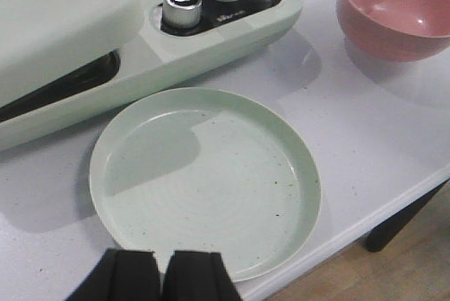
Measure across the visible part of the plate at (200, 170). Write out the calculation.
True span ≈ 18.3 cm
Opposite edges: (89, 168), (320, 197)
Apparent span = √((320 - 89)² + (197 - 168)²) = 233 px
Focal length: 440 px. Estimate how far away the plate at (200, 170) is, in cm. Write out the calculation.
Depth = focal length × true span / apparent span = 440 × 18.3 / 233 = 34.6 cm
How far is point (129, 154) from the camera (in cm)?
37.3
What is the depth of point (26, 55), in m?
0.29
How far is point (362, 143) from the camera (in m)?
0.40
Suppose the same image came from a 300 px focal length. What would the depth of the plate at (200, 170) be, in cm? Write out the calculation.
Depth = focal length × true span / apparent span = 300 × 18.3 / 233 = 23.6 cm
